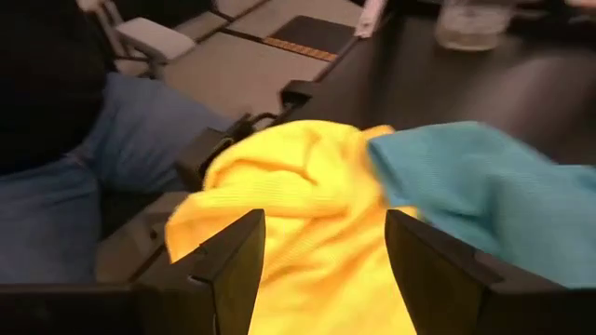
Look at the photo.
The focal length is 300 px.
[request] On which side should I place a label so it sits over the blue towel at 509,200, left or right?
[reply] right
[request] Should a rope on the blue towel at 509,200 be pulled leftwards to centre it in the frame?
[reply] yes
